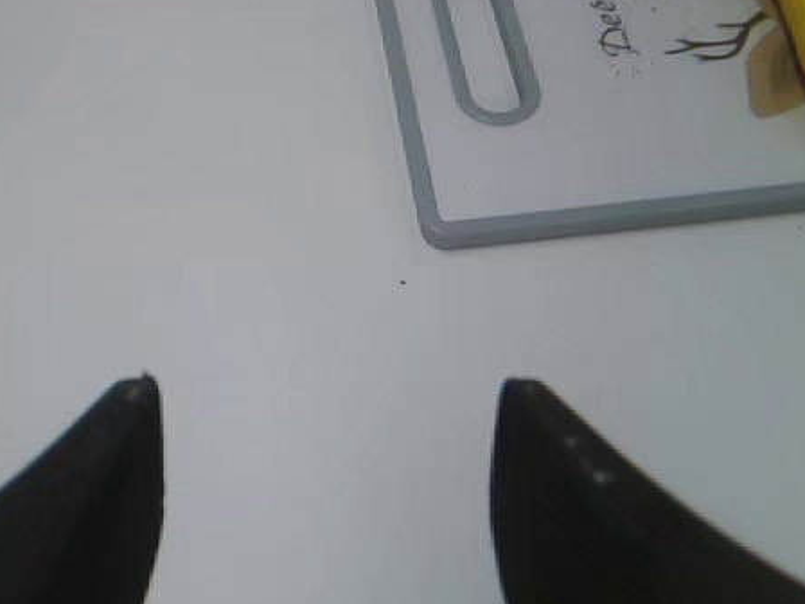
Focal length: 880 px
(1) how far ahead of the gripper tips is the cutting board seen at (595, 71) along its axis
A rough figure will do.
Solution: 13 in.
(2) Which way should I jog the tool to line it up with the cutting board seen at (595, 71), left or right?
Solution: Right.
